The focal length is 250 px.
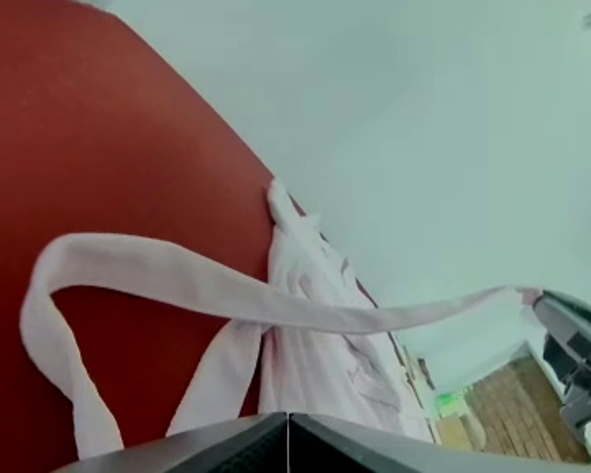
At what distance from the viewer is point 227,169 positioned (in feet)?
1.08

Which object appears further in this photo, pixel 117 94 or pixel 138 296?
pixel 117 94

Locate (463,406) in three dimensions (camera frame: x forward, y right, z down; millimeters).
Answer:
(780, 730, 672)

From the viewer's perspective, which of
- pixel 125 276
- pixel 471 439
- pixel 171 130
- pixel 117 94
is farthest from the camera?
pixel 471 439

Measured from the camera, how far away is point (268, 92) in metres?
0.55

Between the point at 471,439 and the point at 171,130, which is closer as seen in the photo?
the point at 171,130

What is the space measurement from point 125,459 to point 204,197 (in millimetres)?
203

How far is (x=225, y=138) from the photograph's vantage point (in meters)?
0.45

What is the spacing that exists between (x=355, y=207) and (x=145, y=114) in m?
0.59

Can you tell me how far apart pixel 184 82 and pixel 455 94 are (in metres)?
0.66

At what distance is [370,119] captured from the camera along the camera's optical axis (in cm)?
60.7

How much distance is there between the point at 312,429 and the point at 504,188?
102.7 centimetres

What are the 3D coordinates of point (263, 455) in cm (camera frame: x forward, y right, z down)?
(6.9, -1.1, 8.0)

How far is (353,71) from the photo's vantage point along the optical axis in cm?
54.7

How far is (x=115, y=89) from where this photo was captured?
0.668ft

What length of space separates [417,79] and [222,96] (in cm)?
46.4

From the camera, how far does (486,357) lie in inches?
44.77

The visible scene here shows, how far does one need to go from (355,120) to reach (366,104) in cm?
4.8

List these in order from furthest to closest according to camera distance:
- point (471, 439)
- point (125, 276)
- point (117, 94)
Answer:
point (471, 439)
point (117, 94)
point (125, 276)

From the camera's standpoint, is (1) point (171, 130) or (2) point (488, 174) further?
(2) point (488, 174)

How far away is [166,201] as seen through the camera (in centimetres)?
16.6

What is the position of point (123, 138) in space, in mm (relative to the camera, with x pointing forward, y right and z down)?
(166, -126, -79)

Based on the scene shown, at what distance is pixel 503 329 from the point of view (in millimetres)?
1174
